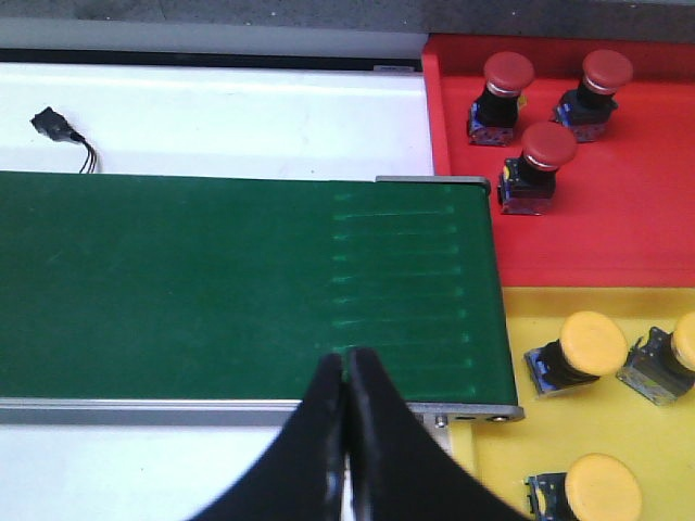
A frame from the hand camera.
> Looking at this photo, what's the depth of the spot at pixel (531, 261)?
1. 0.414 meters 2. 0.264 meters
1.
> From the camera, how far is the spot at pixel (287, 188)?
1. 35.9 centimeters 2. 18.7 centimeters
1.
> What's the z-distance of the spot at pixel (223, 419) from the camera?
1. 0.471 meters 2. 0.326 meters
2.
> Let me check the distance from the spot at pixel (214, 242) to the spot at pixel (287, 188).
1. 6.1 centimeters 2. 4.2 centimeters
1.
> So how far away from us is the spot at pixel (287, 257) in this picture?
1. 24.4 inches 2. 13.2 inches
2.
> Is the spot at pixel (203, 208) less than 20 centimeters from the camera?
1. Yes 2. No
2.
